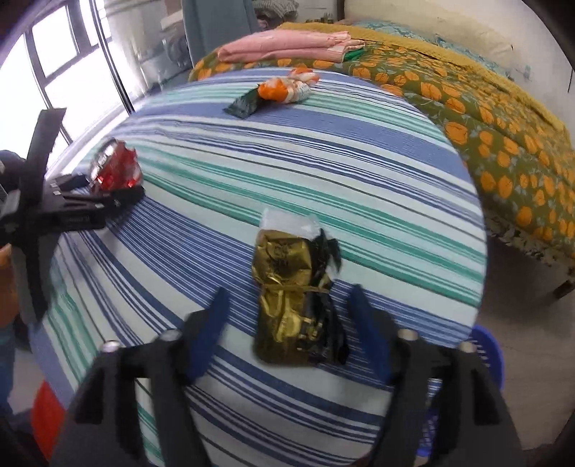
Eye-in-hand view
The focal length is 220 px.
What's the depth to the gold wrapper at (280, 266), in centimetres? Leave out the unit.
11.0
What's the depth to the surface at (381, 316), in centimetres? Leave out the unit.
9.0
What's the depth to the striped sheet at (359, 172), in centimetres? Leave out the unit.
18.1
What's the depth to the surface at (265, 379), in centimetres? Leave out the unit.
10.2
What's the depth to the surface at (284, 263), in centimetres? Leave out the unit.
11.0
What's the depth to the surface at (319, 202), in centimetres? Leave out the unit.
16.6
